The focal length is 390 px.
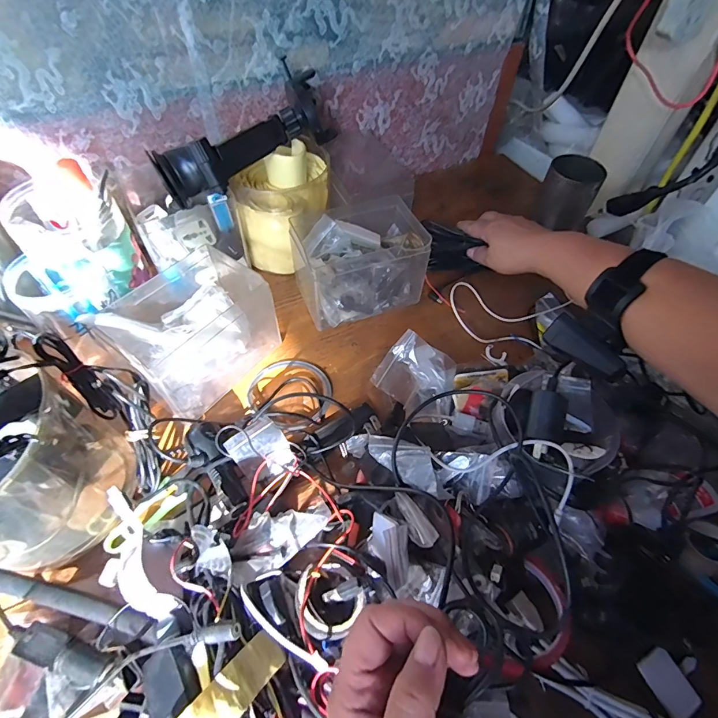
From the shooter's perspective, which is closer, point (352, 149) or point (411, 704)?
point (411, 704)

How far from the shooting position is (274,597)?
27.4 centimetres

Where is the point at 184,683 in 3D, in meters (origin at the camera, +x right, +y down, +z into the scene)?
(-0.102, 0.190, 0.231)

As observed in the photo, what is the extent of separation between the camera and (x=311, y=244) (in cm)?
46.0

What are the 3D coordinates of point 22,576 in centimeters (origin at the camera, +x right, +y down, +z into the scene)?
(-24.9, 16.1, 29.1)

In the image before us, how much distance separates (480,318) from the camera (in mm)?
473

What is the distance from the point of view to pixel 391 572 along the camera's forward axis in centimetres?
28.4

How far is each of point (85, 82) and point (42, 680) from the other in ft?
1.658

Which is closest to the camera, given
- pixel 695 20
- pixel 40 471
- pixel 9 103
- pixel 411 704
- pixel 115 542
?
pixel 411 704

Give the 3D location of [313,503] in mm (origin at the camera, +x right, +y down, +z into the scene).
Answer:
(-40, 128, 348)

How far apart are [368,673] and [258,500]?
161 millimetres

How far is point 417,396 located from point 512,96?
0.563 m

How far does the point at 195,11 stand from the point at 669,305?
50.5cm

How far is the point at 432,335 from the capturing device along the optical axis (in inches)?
18.13

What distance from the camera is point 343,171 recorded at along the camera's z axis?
584 mm

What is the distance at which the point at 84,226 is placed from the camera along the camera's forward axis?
439 mm

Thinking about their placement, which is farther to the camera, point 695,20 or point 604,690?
point 695,20

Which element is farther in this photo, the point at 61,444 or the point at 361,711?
the point at 61,444

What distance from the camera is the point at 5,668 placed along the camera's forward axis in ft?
0.891

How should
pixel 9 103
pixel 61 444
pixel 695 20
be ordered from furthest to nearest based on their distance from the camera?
pixel 695 20 > pixel 9 103 > pixel 61 444

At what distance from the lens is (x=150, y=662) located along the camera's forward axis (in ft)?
0.782

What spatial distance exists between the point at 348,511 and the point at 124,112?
1.513 feet
